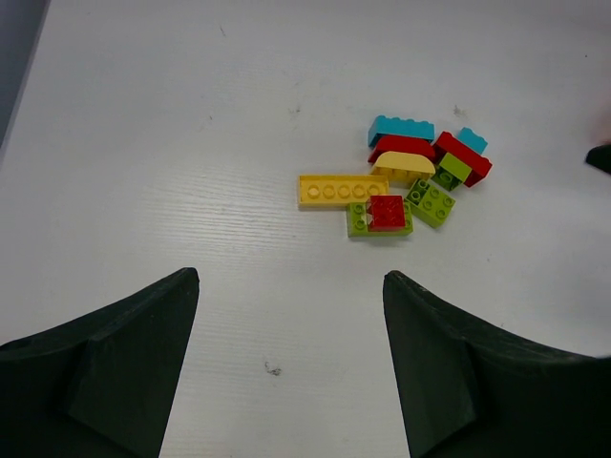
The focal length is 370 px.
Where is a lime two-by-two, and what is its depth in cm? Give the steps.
Location: (430, 202)
Opposite edges: (409, 190), (448, 215)
Span in pixels = sqrt((448 - 409)^2 + (215 - 190)^2) = 46 px
Physical span ≈ 4.7 cm
Depth = focal length * physical span / span in pixels = 370 * 4.7 / 46 = 37.8 cm
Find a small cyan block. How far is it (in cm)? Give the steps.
Location: (471, 138)
Opposite edges: (460, 131), (485, 149)
Span in pixels = sqrt((485 - 460)^2 + (149 - 131)^2) = 31 px
Physical span ≈ 3.3 cm
Depth = focal length * physical span / span in pixels = 370 * 3.3 / 31 = 39.4 cm
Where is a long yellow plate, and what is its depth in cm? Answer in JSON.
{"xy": [343, 188], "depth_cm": 38.4}
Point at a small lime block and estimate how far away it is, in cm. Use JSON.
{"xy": [453, 168], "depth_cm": 38.0}
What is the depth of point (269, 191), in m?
0.385
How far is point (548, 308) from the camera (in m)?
0.386
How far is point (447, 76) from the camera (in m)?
0.446
